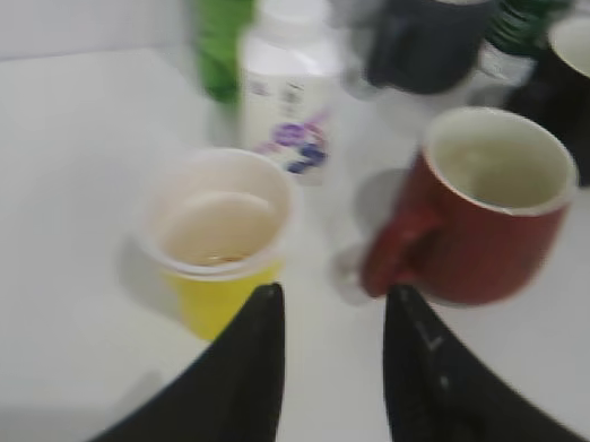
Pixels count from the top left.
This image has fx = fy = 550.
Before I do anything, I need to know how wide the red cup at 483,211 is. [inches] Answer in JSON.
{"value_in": 3.2}
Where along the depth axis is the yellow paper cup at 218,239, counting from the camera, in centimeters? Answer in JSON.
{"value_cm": 28.5}
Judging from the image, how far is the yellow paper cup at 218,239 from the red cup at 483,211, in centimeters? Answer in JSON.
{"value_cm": 13.1}
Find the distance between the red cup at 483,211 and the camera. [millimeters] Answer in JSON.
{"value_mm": 261}
